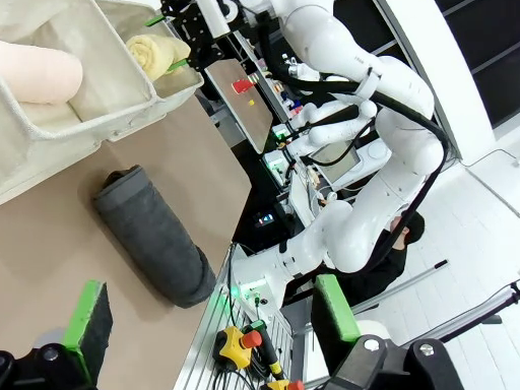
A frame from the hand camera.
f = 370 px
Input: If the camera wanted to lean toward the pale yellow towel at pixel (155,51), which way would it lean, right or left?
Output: Left.
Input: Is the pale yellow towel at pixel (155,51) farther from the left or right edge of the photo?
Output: Right.
